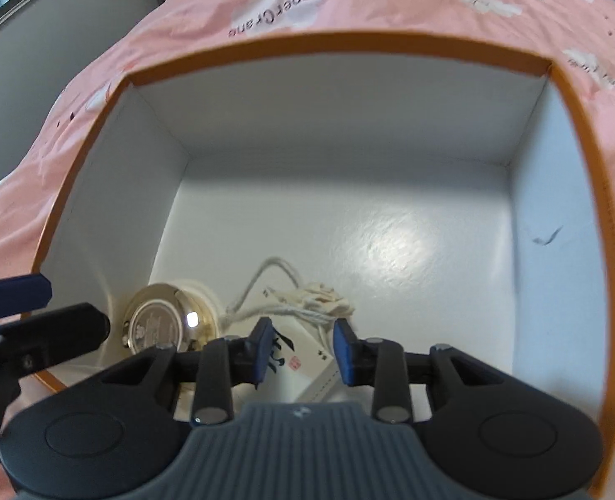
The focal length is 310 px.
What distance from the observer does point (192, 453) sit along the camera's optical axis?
43 millimetres

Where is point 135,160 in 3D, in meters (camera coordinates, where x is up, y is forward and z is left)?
(0.072, 0.214, 0.138)

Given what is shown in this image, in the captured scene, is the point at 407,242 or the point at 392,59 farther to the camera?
the point at 407,242

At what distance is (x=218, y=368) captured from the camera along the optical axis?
78 millimetres

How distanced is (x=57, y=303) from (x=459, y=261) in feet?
0.902

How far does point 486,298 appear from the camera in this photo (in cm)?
18.7

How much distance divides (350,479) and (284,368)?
128mm

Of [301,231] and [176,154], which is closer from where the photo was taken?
[301,231]

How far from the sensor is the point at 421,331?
19.1 centimetres

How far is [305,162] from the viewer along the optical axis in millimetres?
254

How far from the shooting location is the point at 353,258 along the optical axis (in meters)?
0.218

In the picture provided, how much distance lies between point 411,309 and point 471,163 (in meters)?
0.129

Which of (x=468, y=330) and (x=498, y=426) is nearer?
(x=498, y=426)

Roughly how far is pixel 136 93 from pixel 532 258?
1.027 feet

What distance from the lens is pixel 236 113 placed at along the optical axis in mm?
222

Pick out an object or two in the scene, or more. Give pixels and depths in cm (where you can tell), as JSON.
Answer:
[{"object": "cream drawstring pouch", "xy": [322, 301]}, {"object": "small white carton", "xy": [301, 367], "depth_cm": 15.9}]

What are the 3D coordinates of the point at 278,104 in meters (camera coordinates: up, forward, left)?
(0.106, 0.208, 0.021)

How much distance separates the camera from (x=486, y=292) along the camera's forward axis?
0.189m
